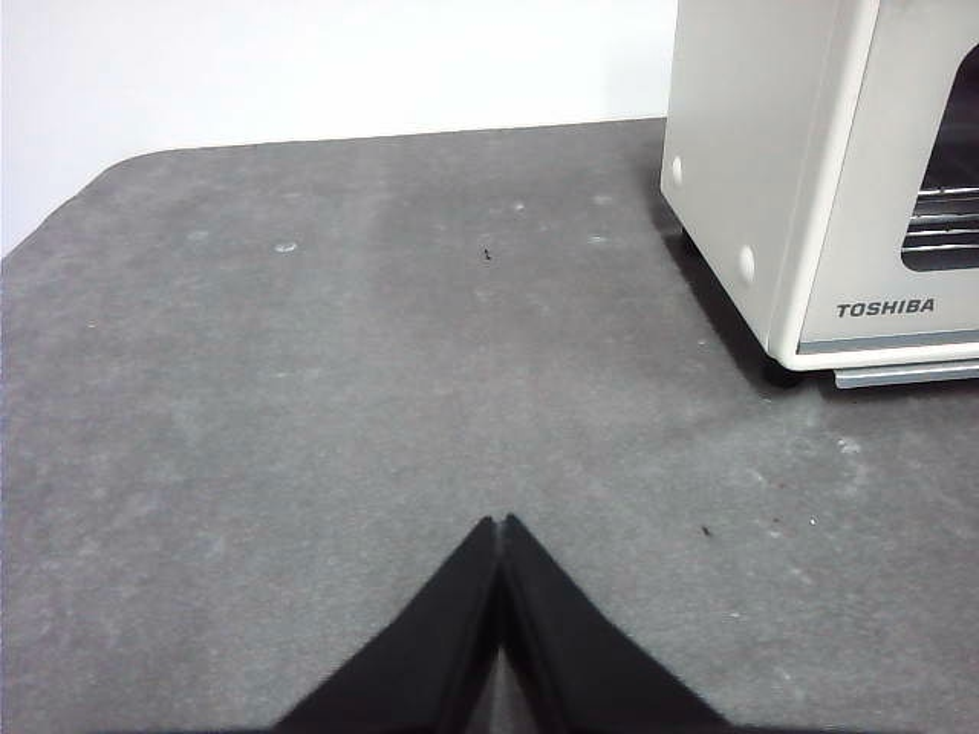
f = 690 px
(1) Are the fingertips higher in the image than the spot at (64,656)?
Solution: Yes.
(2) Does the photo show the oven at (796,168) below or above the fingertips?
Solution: Above.
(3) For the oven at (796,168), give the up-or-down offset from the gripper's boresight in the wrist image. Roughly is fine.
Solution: 5 cm up.
